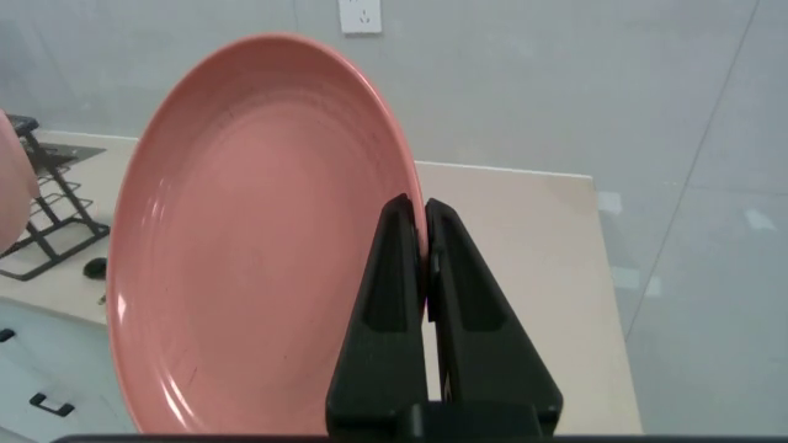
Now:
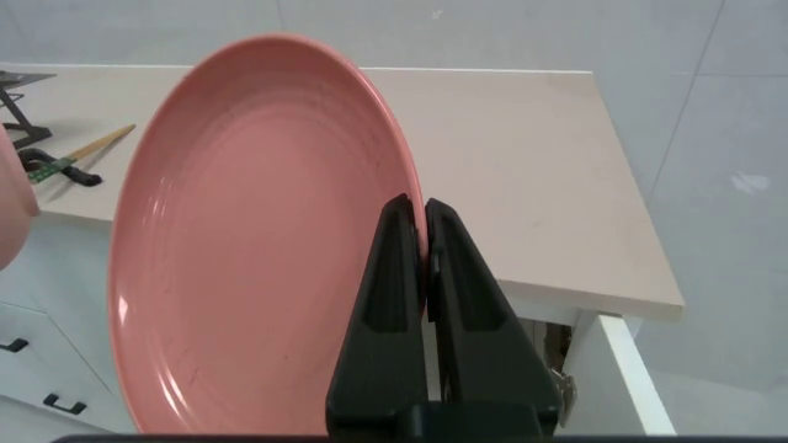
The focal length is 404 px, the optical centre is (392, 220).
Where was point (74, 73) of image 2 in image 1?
[121, 151]
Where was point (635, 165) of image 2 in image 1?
[633, 256]
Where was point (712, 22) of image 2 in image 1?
[698, 144]
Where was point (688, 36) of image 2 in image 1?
[678, 153]
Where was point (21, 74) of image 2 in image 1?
[73, 149]
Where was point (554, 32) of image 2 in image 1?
[558, 142]
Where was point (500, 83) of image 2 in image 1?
[509, 191]
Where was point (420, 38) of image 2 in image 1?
[437, 139]
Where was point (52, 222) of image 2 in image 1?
hidden
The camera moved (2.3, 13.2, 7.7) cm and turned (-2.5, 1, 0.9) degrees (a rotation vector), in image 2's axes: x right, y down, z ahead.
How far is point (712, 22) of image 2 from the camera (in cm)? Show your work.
In image 1: (698, 144)
Lens distortion: small
Without the rotation = (698, 144) rotated by (2.5, -1, -0.9) degrees = (688, 122)
Shift in y = 122 - 22 = 100 px
Pixels from centre = 122 - 220 = -98 px
Depth = (focal length × move down - pixels from centre × move ahead) / shift = (404 × 13.2 - (-98) × 7.7) / 100 = (5332.8 - (-754.6)) / 100 = 6087.4 / 100 = 60.9 cm
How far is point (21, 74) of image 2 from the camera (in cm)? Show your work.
In image 1: (73, 149)
Lens distortion: small
Without the rotation = (73, 149) rotated by (2.5, -1, -0.9) degrees = (57, 135)
Shift in y = 135 - 74 = 61 px
Pixels from centre = 135 - 220 = -85 px
Depth = (focal length × move down - pixels from centre × move ahead) / shift = (404 × 13.2 - (-85) × 7.7) / 61 = (5332.8 - (-654.5)) / 61 = 5987.3 / 61 = 98.2 cm
